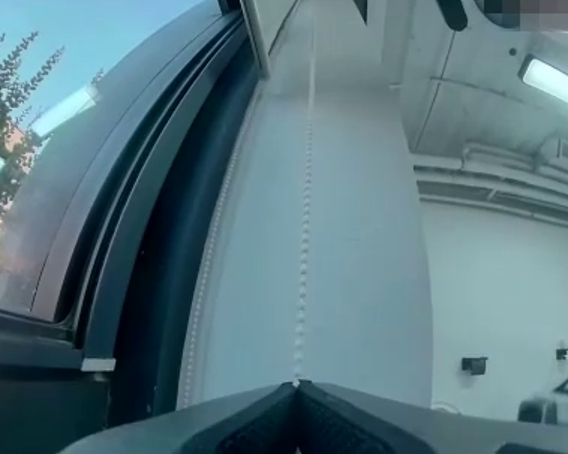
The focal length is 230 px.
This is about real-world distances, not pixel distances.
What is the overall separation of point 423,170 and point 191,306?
6.372 feet

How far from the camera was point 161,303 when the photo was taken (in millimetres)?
178

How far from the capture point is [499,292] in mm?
1397

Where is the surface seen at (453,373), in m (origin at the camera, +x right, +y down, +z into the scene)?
(1.243, 1.002, 1.169)

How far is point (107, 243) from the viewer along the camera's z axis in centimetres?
16.2

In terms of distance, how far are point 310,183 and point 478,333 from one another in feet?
6.458

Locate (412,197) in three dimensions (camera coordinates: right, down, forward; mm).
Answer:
(134, -36, 223)

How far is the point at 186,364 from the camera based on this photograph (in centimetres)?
17.8

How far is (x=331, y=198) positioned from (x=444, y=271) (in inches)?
72.21

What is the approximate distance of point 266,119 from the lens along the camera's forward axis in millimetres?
335

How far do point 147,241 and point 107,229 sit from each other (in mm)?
45

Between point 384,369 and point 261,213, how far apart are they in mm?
193

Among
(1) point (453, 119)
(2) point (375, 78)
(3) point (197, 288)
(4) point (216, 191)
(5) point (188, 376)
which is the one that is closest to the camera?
(5) point (188, 376)

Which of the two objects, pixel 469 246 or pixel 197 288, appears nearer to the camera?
pixel 197 288

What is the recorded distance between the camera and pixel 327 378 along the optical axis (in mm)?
153

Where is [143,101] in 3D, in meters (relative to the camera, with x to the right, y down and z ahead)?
(-0.179, -0.170, 0.262)

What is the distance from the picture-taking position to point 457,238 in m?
1.675

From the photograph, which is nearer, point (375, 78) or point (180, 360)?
point (180, 360)

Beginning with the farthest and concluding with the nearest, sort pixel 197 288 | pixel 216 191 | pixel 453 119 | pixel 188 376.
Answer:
pixel 453 119
pixel 216 191
pixel 197 288
pixel 188 376

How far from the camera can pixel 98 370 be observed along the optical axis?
12.5cm

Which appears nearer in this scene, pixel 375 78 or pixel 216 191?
pixel 216 191

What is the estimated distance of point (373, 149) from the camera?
265 millimetres

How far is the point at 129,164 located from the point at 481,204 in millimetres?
2514
